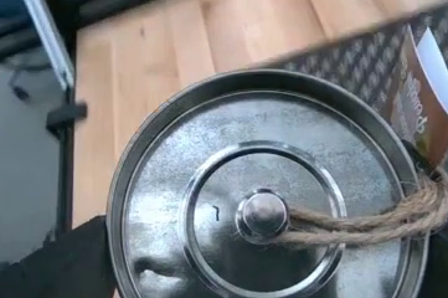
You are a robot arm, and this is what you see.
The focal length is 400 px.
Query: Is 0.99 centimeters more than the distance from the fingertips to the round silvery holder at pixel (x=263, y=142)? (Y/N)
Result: N
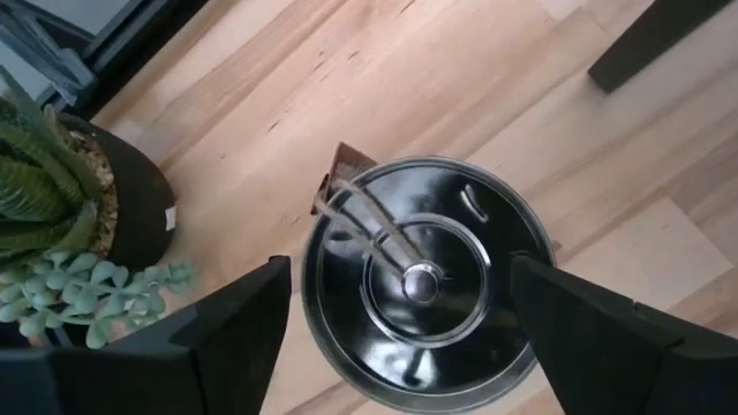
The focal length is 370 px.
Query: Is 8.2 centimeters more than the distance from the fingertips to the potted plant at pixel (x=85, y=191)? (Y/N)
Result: N
